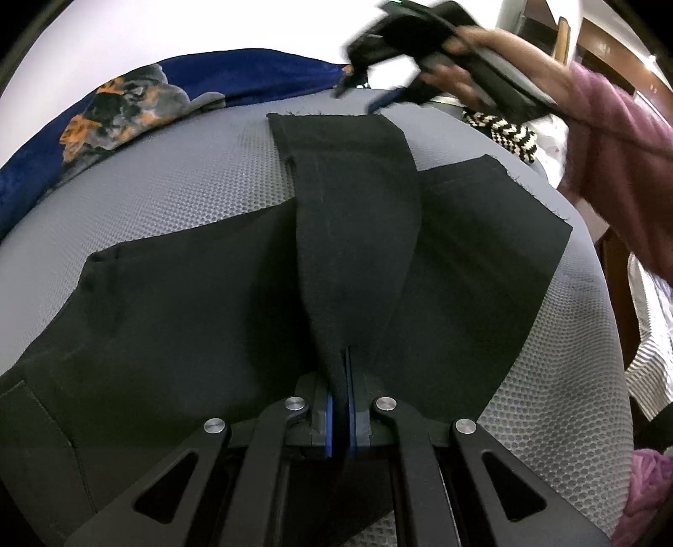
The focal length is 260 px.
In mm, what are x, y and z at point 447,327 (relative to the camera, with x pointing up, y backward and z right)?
(-27, -150, 69)

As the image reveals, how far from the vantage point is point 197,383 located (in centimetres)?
11.2

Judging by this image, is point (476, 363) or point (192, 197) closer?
point (476, 363)

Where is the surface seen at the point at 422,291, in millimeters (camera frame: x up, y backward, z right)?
(-5, -162, 56)

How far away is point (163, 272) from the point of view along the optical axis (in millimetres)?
147

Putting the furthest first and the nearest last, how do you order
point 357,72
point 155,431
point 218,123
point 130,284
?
point 218,123 > point 357,72 > point 130,284 > point 155,431

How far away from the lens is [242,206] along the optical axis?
0.20 meters

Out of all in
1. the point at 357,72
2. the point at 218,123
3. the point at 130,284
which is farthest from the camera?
the point at 218,123

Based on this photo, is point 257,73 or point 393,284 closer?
point 393,284

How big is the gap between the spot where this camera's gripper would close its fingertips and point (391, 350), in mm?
30

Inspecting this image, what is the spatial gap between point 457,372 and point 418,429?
0.08 metres

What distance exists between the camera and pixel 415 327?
0.15 meters

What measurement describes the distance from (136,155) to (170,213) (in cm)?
18.0

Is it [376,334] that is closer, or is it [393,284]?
[376,334]

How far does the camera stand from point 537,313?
0.562 feet

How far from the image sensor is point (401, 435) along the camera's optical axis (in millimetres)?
63

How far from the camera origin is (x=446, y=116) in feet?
1.53

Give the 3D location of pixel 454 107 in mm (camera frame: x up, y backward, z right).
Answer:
(601, -663, 402)

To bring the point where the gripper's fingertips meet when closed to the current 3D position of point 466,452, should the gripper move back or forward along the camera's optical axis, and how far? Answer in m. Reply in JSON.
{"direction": "back", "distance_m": 0.077}

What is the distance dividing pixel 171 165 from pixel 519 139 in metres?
0.84

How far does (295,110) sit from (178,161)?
0.21 metres

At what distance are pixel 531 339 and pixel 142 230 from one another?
0.34 m

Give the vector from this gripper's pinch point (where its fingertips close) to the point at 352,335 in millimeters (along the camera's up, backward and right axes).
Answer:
(8, -2, 8)

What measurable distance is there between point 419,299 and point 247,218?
136mm

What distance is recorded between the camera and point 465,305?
0.16 m

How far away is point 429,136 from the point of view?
1.171 ft

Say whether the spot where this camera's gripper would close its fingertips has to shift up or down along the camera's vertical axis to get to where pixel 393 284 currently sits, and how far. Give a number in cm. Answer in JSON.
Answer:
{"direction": "up", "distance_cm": 3.4}
